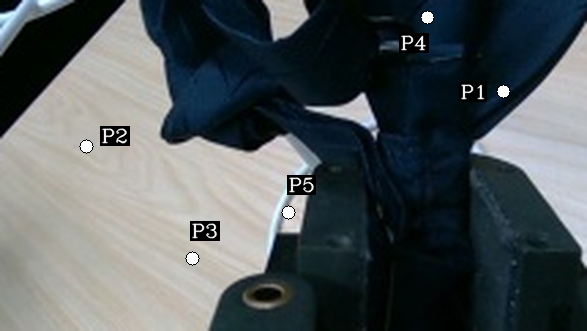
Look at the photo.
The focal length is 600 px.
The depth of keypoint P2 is 0.523 m.
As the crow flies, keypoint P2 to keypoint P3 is 0.194 m.
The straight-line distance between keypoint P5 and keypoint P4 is 0.277 m.
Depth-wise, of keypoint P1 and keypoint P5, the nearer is keypoint P1.
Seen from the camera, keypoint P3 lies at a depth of 0.383 m.
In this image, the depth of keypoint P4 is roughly 0.089 m.
